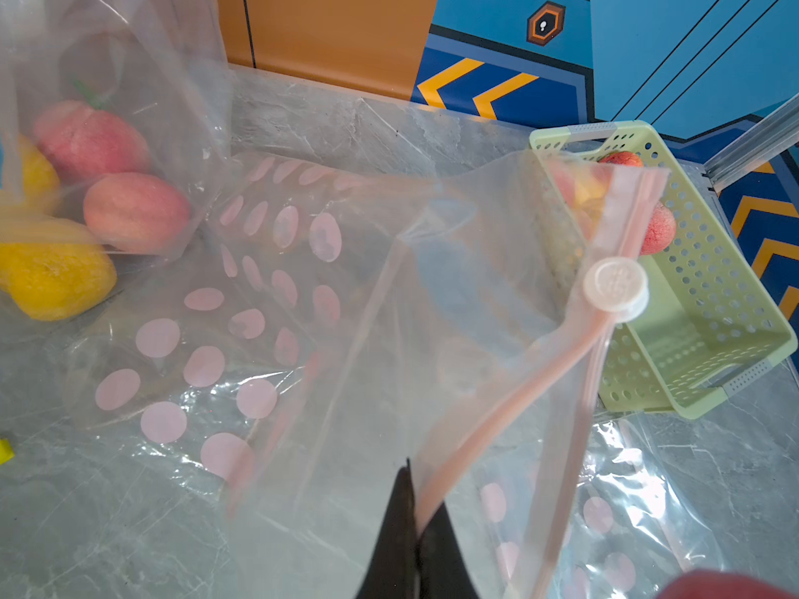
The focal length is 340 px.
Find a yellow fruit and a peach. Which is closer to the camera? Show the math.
Yellow fruit: pixel (57, 279), depth ≈ 22.4 cm
Peach: pixel (137, 210), depth ≈ 25.1 cm
Comparison: 22.4 < 25.1
Closer to the camera: yellow fruit
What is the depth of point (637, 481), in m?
0.34
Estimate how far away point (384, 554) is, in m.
0.07
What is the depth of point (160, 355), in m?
0.27
